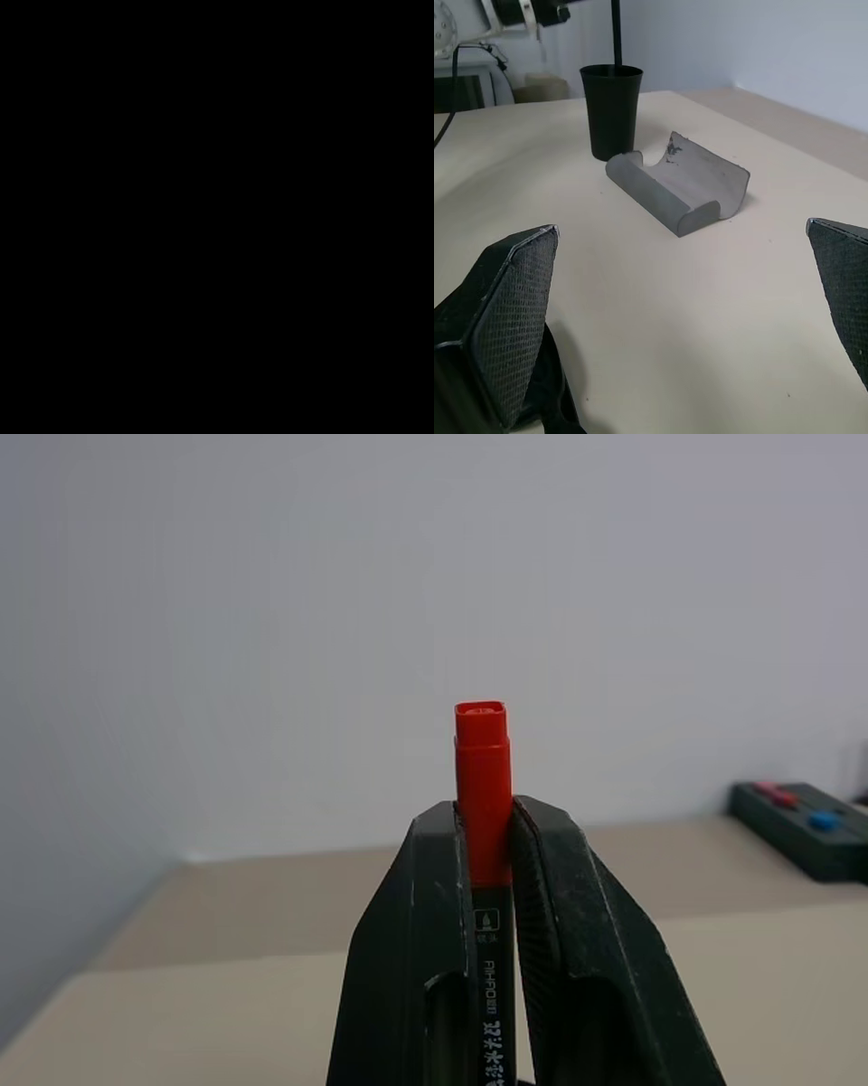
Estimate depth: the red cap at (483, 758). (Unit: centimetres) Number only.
9.3
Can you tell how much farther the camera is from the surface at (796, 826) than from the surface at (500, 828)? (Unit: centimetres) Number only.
41.7
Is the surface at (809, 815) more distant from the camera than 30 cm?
yes
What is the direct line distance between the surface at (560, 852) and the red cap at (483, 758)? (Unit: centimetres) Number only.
2.4
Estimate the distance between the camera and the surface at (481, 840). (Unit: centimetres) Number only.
9.5
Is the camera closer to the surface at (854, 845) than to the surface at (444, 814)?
no
